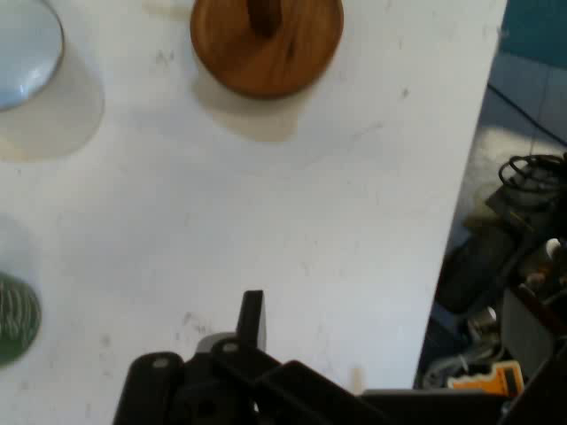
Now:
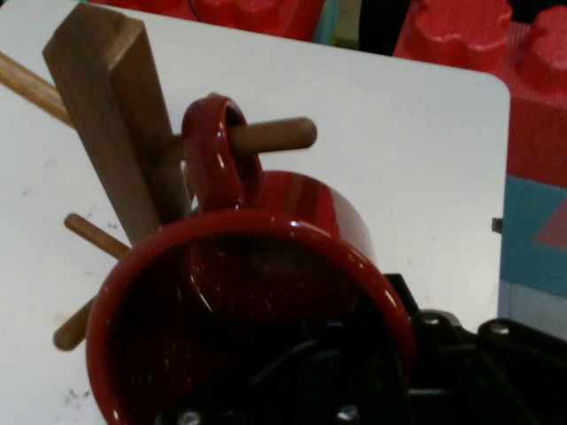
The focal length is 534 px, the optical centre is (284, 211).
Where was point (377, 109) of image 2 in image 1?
out of view
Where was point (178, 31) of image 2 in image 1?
out of view
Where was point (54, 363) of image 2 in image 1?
[147, 36]
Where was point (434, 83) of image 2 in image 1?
out of view
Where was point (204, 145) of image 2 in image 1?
out of view
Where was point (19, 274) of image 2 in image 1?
out of view
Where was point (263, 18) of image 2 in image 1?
out of view
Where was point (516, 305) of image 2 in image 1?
[552, 88]
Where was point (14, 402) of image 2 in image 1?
[120, 61]
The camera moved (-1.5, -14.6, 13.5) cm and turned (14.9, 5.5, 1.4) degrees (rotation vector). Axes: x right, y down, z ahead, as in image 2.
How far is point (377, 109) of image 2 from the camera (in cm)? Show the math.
Same point in image 1: out of view, so can't triangulate
Depth ≈ 56.3 cm
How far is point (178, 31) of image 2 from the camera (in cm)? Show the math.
Same point in image 1: out of view, so can't triangulate
Depth ≈ 63.0 cm
